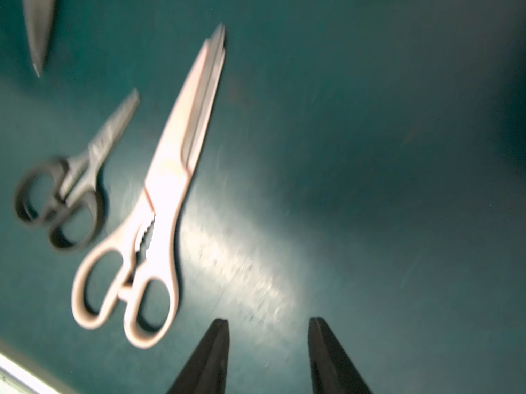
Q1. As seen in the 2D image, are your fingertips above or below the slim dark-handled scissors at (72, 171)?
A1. below

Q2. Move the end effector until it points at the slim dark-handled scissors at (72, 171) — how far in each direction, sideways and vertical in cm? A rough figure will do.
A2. left by 13cm, then up by 3cm

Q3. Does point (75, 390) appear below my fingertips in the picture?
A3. yes

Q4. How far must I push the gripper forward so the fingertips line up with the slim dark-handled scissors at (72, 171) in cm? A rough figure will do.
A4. approximately 9cm

